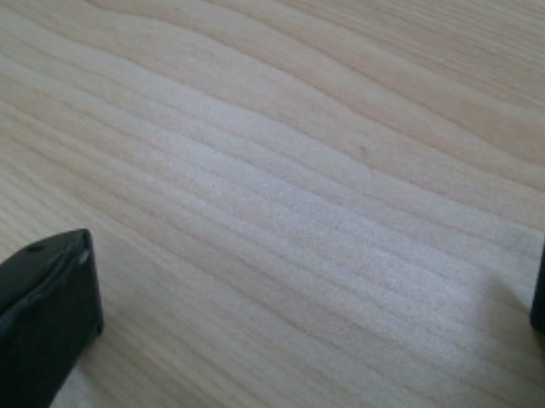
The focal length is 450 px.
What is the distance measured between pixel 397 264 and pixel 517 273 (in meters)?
0.027

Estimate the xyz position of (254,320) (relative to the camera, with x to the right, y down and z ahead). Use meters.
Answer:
(-0.004, 0.025, 0.097)

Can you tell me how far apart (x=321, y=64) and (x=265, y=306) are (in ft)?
0.237

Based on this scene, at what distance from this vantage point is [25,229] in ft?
0.354

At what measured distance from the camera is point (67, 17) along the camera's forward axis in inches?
5.54

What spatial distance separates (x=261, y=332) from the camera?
9.6 cm

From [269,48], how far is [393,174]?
0.177 ft

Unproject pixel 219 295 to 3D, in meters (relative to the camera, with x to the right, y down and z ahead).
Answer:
(-0.012, 0.020, 0.100)

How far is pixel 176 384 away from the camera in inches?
3.60

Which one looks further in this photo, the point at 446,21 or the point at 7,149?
the point at 446,21

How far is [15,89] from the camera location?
12.8 cm

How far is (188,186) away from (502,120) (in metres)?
0.086

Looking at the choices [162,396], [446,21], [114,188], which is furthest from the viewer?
[446,21]

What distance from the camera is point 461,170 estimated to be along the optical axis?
0.114 meters

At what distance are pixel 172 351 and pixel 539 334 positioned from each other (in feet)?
0.258

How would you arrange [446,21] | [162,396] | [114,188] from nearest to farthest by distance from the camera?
[162,396], [114,188], [446,21]

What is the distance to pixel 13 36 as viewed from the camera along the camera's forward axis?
0.450 feet

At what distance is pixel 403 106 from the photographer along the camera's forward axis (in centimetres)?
12.3

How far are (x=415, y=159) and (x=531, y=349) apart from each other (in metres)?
0.051

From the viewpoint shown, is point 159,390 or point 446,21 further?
point 446,21

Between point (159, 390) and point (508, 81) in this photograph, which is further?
point (508, 81)

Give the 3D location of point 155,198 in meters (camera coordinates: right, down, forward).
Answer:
(-0.029, -0.001, 0.111)

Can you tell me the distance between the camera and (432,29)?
137 millimetres
